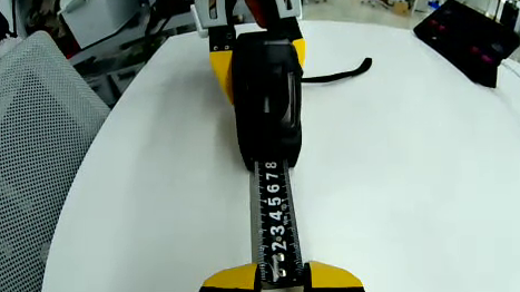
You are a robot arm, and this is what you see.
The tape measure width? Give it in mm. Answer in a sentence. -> I'd put it at 22 mm.
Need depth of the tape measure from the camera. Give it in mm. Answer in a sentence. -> Its depth is about 115 mm.
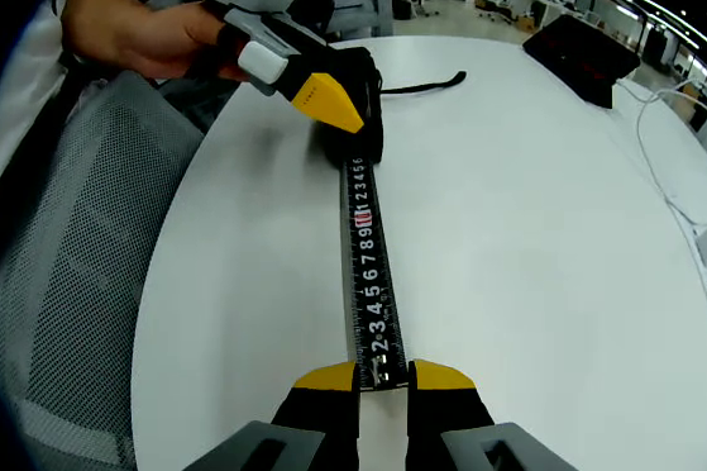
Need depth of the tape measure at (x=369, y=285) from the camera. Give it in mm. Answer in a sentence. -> Its depth is about 133 mm.
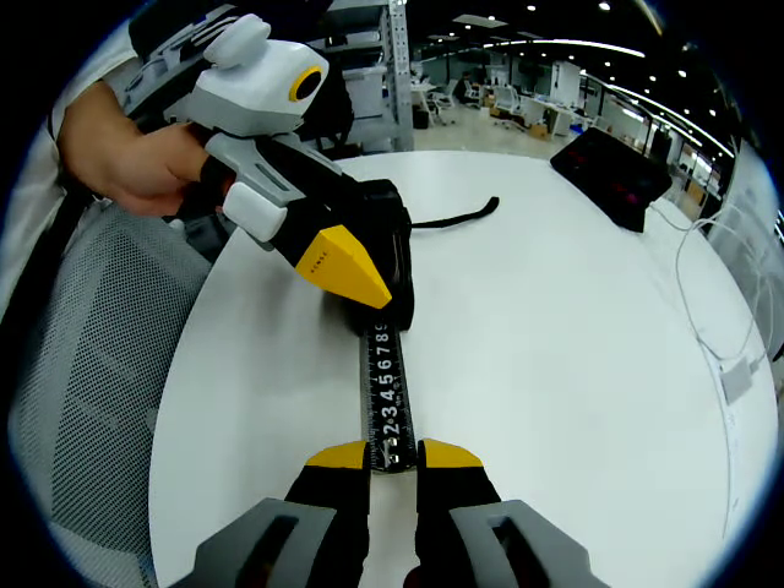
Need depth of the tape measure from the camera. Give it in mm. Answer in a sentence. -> Its depth is about 127 mm.
